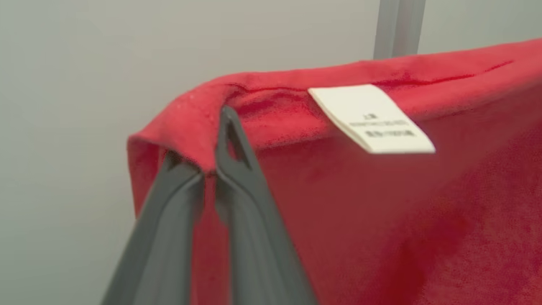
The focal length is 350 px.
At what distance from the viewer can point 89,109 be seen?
27.1cm

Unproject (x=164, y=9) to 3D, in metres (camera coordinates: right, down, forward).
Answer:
(-0.083, -0.113, 0.259)

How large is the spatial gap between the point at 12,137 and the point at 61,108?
47 millimetres

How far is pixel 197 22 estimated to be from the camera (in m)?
0.279

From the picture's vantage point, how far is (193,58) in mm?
295

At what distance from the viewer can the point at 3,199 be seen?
28.6 centimetres

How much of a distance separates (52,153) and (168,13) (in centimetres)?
15.8

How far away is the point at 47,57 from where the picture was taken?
234mm

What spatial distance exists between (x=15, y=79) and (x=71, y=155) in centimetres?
8.5

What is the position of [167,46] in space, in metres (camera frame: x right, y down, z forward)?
(-0.085, -0.088, 0.277)

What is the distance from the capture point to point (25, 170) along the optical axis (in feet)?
0.909

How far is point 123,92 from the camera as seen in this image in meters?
0.279

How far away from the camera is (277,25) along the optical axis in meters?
0.317

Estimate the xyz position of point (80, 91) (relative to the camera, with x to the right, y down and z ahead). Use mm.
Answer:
(-153, -47, 259)

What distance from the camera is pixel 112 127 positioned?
11.47 inches
